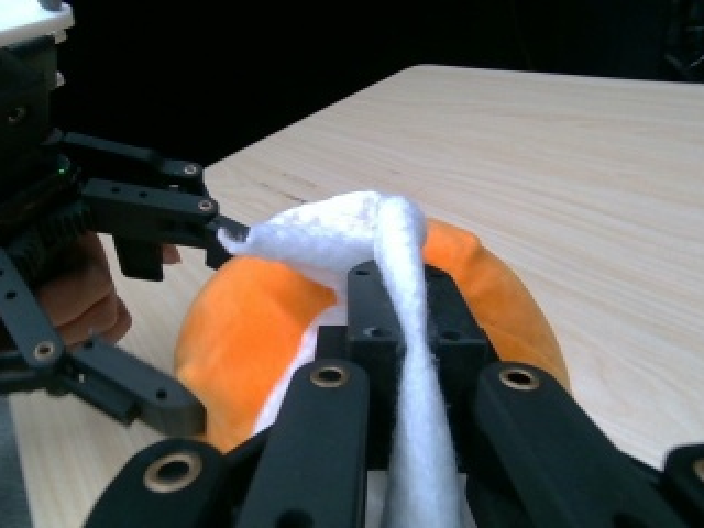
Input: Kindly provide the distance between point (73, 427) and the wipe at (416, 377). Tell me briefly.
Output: Taking depth into account, point (73, 427) and the wipe at (416, 377) are 27.4 cm apart.
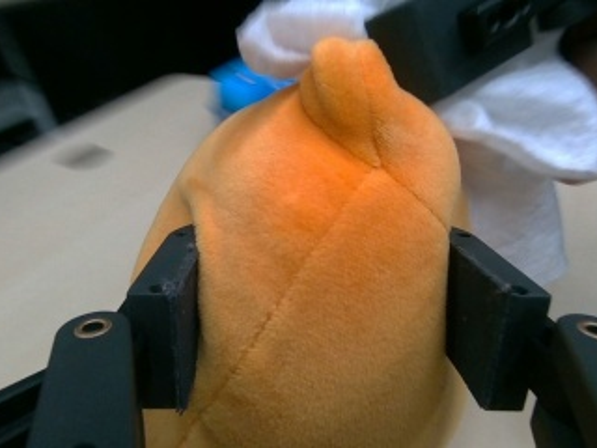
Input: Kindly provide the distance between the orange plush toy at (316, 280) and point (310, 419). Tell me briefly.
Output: Taking depth into account, the orange plush toy at (316, 280) and point (310, 419) are 2.6 cm apart.
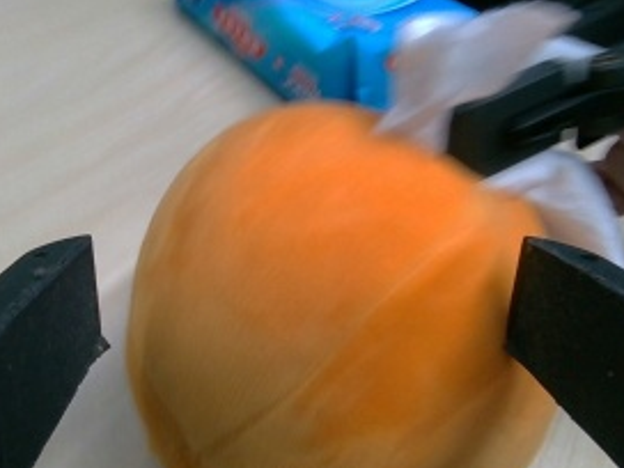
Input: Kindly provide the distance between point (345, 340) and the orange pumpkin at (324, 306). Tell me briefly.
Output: Taking depth into account, point (345, 340) and the orange pumpkin at (324, 306) are 0.8 cm apart.
